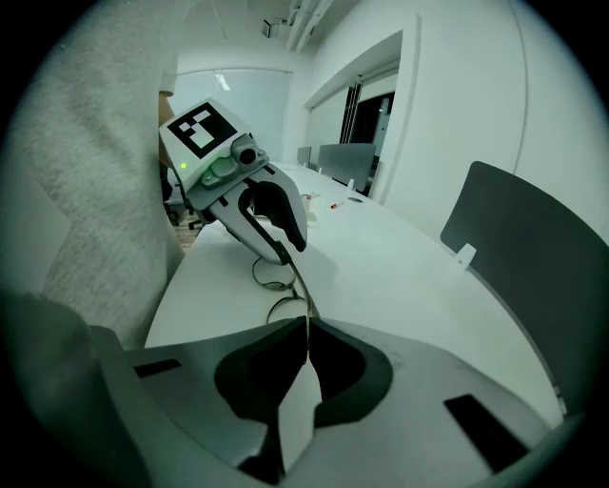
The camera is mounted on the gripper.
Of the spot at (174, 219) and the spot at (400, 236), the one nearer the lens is the spot at (400, 236).
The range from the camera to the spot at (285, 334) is 8 cm.
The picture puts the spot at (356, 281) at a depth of 19 cm.
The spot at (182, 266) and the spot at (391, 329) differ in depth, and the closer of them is the spot at (391, 329).
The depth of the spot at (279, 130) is 204 cm.
